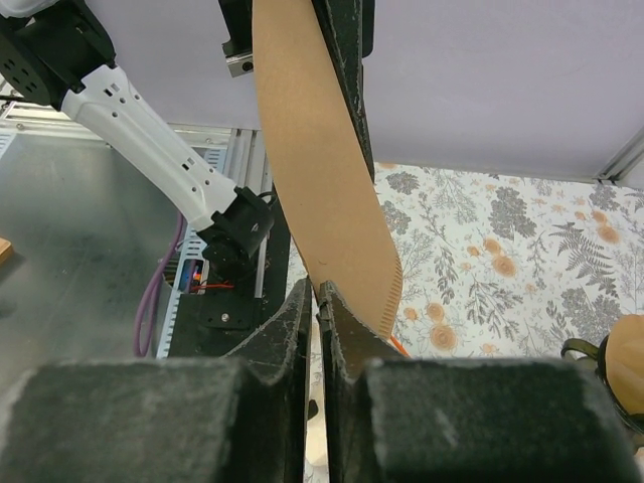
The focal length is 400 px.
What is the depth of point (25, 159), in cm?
67.3
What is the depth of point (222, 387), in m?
0.032
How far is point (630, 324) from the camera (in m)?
0.351
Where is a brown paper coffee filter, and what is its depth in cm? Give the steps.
Pixel: (625, 347)
Edge pixels: (624, 316), (624, 407)
Span in the image = 407 - 316 = 91 px
True span ≈ 7.7 cm
Depth = focal length * true span / span in the image = 400 * 7.7 / 91 = 33.8 cm
